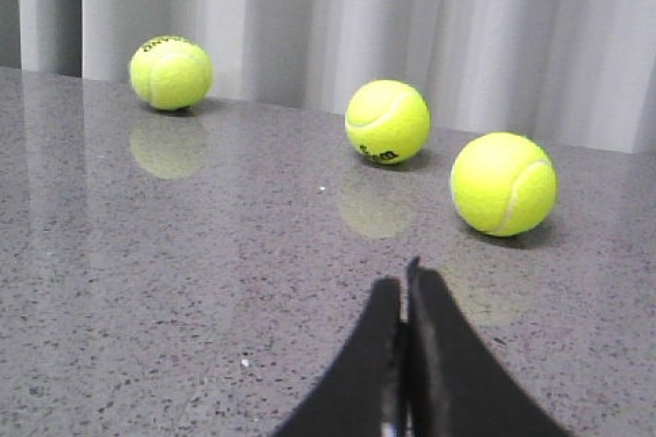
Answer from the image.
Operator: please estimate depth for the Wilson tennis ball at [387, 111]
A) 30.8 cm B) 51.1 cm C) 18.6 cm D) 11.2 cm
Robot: B) 51.1 cm
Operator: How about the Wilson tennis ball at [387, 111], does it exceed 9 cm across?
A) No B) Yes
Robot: A) No
